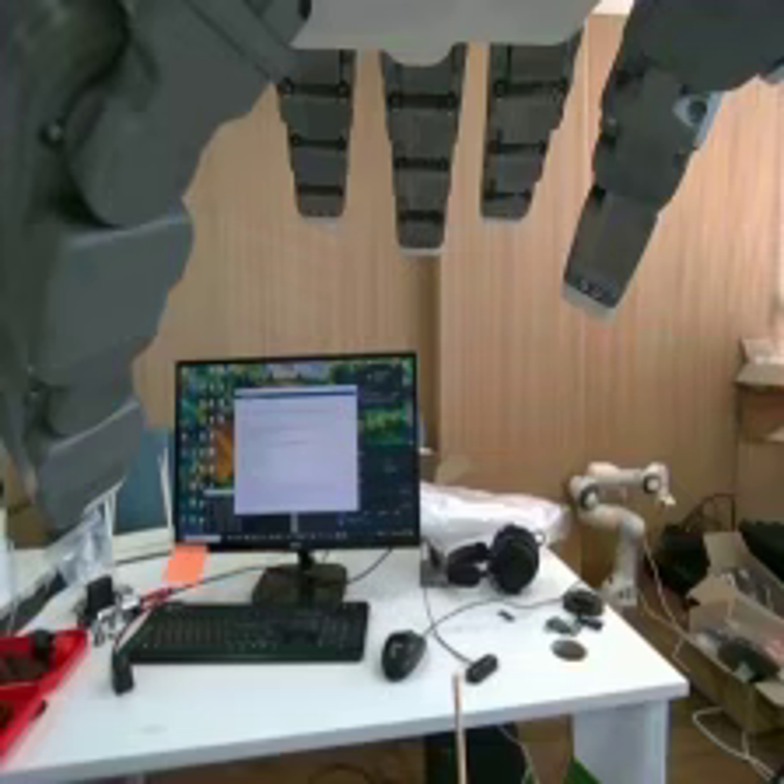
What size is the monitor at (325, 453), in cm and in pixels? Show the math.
True size ≈ 53.2 cm
Edge pixels: (176, 453), (414, 453)
Apparent size = 414 - 176 = 238 px
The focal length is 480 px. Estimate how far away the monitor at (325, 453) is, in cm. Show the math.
Distance = focal length * true size / apparent size = 480 * 53.2 / 238 = 107.3 cm
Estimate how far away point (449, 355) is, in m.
2.650
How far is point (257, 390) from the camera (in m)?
1.078
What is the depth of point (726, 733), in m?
1.843
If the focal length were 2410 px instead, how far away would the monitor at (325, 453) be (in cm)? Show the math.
Distance = focal length * true size / apparent size = 2410 * 53.2 / 238 = 538.7 cm
